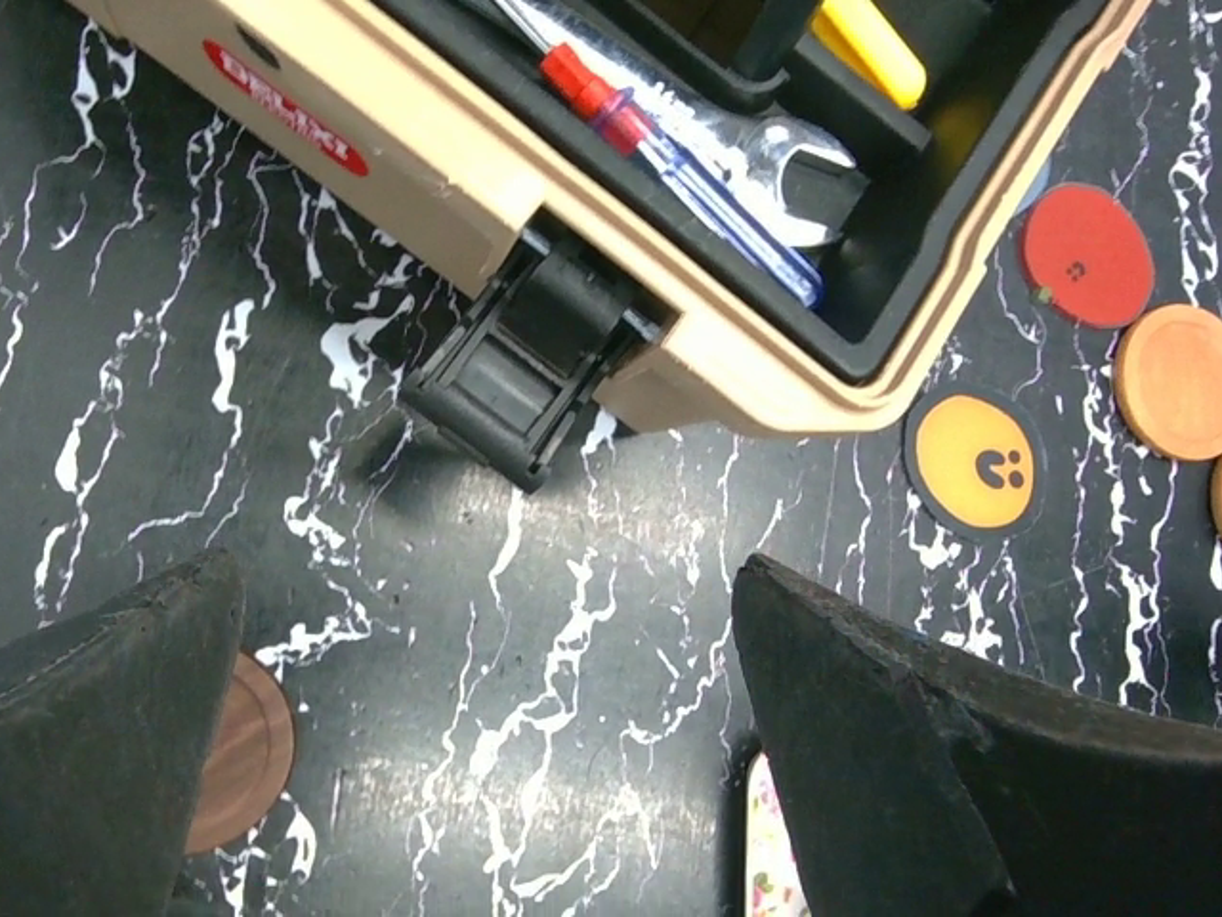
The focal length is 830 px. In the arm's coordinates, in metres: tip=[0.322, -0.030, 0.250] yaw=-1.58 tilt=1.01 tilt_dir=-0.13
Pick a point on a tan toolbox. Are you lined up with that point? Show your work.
Tan toolbox: pixel (386, 86)
Where the gripper would land, going straight down: (391, 564)
Error right in the picture ~ -0.017 m
Error up in the picture ~ 0.126 m
Picture right, in the arm's axes = (cos(yaw), sin(yaw)) = (cos(-1.58), sin(-1.58)) = (-0.009, -1.000)
Picture up, in the arm's axes = (-sin(yaw), cos(yaw)) = (1.000, -0.009)
Move = error right * picture right + error up * picture up = -0.017 * (-0.009, -1.000) + 0.126 * (1.000, -0.009) = (0.126, 0.016) m
New position = tip + move = (0.322, -0.030) + (0.126, 0.016) = (0.448, -0.014) m
Length of the move = sqrt(0.126**2 + 0.016**2) = 0.127 m
Lined up (within 0.02 m)? 0.127 >= 0.02, so no
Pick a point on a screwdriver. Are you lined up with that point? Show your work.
Screwdriver: pixel (606, 106)
Where the gripper would land, going straight down: (391, 564)
Error right in the picture ~ 0.054 m
Error up in the picture ~ 0.146 m
Picture right, in the arm's axes = (cos(yaw), sin(yaw)) = (cos(-1.58), sin(-1.58)) = (-0.009, -1.000)
Picture up, in the arm's axes = (-sin(yaw), cos(yaw)) = (1.000, -0.009)
Move = error right * picture right + error up * picture up = 0.054 * (-0.009, -1.000) + 0.146 * (1.000, -0.009) = (0.146, -0.055) m
New position = tip + move = (0.322, -0.030) + (0.146, -0.055) = (0.468, -0.085) m
Length of the move = sqrt(0.146**2 + (-0.055)**2) = 0.156 m
Lined up (within 0.02 m)? 0.156 >= 0.02, so no
